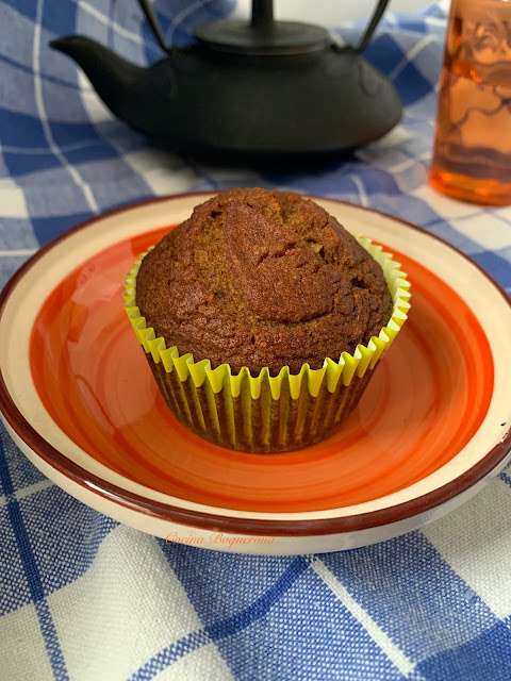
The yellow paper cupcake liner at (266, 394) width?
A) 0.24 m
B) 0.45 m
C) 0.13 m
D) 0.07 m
D)
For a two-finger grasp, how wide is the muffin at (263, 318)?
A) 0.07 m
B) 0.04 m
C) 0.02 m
A)
